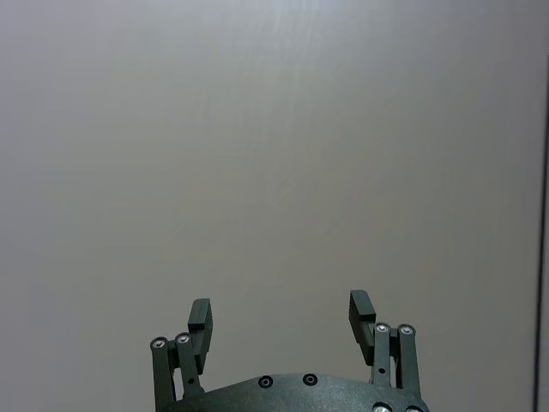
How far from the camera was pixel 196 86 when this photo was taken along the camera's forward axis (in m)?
0.299

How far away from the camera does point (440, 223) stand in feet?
0.910

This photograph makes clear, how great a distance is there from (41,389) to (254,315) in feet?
0.602

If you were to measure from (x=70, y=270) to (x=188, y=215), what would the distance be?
0.360 feet

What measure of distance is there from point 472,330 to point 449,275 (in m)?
0.045

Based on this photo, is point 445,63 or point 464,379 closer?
point 464,379

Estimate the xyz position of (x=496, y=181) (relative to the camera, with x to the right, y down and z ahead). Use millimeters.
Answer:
(188, -21, 281)

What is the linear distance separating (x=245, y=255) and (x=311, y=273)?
5.6 cm

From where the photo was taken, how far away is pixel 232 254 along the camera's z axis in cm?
27.9

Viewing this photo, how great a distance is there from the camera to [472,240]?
274 millimetres

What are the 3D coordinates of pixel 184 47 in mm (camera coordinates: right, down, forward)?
(-79, -144, 304)

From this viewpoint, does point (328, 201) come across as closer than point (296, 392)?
No

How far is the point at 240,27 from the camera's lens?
0.306 meters

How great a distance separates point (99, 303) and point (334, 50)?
297 millimetres

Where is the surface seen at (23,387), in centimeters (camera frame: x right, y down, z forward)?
(-20.2, 14.8, 27.3)

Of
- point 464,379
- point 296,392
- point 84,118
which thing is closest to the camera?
point 296,392

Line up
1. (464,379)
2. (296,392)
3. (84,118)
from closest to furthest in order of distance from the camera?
(296,392) < (464,379) < (84,118)

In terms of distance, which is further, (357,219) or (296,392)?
(357,219)

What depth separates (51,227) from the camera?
0.287m

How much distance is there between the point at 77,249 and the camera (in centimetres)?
28.4

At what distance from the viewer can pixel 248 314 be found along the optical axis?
273 millimetres

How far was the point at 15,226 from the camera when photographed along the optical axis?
28.8 cm

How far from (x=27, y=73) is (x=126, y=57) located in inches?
3.55
